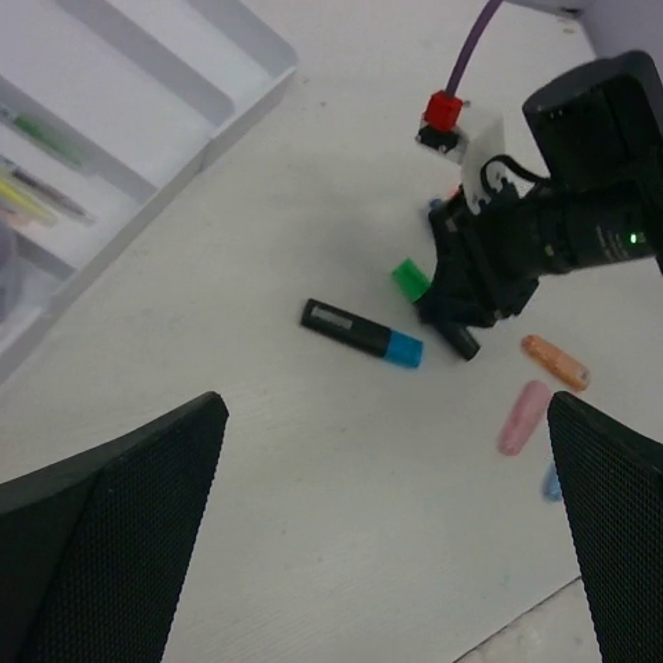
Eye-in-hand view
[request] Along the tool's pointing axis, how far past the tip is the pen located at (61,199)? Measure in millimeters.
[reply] 227 mm
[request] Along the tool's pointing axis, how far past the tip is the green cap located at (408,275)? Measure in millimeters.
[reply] 270 mm
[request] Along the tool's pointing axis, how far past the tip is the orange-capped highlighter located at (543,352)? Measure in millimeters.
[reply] 268 mm
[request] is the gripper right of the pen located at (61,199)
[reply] yep
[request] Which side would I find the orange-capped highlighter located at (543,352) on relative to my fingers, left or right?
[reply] right
